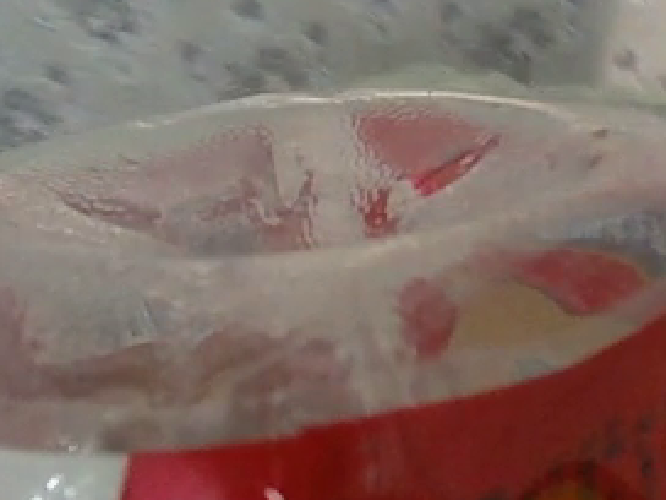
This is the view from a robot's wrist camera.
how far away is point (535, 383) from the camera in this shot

58 mm

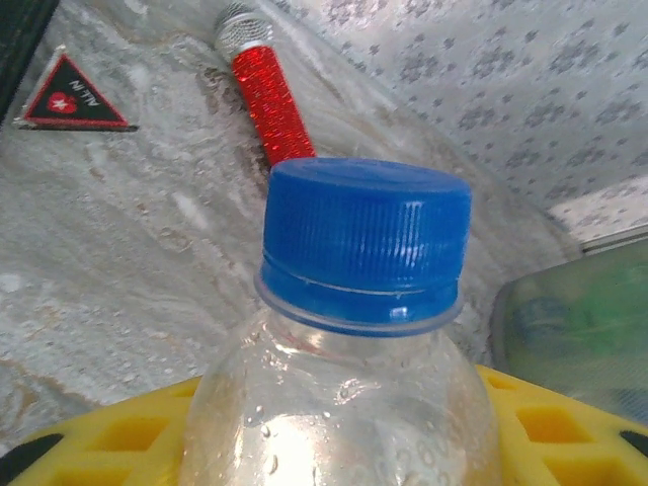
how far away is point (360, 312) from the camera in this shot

63 mm

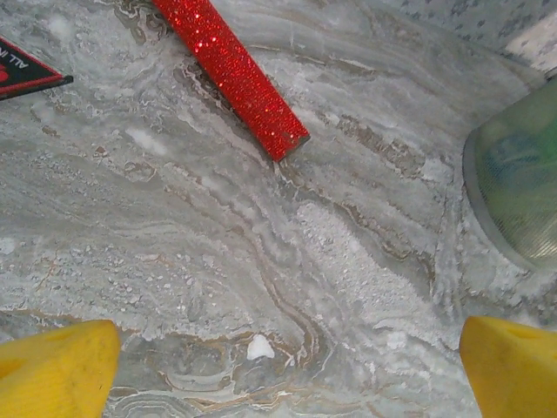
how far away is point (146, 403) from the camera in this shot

213 mm

